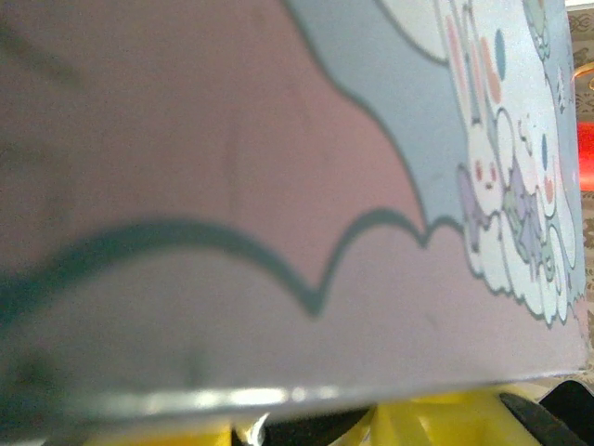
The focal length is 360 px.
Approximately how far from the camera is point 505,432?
5.3cm

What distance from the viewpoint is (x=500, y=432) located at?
2.10 inches
